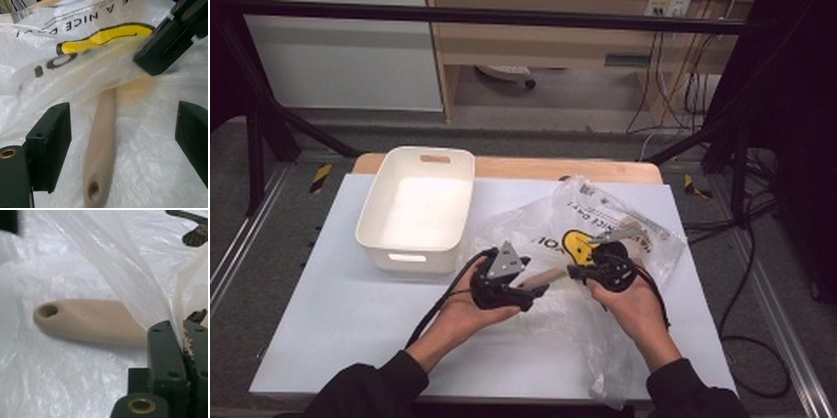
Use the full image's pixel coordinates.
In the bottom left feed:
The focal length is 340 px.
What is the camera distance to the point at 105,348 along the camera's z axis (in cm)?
17.9

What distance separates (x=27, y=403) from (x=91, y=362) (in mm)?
40

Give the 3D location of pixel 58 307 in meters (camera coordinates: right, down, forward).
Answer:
(-0.024, -0.003, 0.189)

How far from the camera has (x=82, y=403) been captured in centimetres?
17.4

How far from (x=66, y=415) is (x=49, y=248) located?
10.8cm

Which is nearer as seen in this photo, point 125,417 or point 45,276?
point 125,417

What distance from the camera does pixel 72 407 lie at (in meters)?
0.174

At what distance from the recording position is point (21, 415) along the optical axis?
0.180 m

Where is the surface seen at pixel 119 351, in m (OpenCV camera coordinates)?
(0.008, 0.019, 0.175)

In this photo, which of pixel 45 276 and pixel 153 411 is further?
pixel 45 276

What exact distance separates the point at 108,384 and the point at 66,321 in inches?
1.58

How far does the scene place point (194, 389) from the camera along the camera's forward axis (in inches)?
2.88

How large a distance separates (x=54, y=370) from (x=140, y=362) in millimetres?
48

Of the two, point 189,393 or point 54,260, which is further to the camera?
point 54,260

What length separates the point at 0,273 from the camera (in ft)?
0.779

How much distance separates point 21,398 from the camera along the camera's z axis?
185 millimetres

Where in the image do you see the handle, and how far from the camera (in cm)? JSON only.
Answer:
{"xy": [91, 321], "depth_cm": 17.9}

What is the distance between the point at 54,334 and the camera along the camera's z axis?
19.2cm
